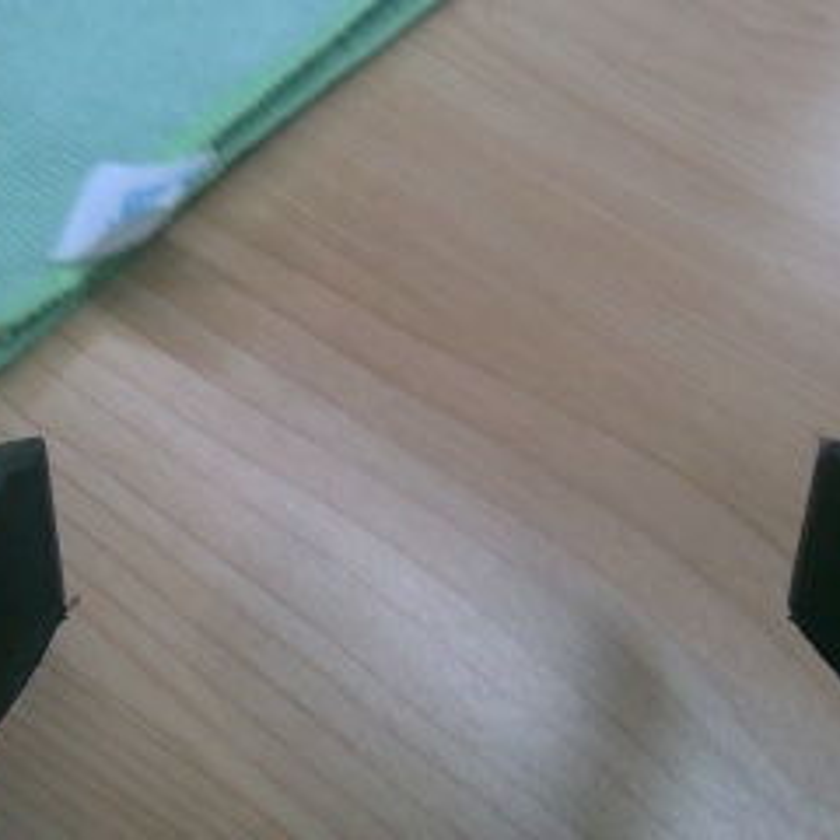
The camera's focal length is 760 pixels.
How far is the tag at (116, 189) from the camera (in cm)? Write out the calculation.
Real size: about 1.6 cm
Opposite edges: (94, 167), (156, 229)
Size in pixels = sqrt((156 - 94)^2 + (229 - 167)^2) = 88 px
Distance = focal length * real size / size in pixels = 760 * 1.6 / 88 = 13.8 cm
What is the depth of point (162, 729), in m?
0.115
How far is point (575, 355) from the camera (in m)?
0.149
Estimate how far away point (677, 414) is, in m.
0.143
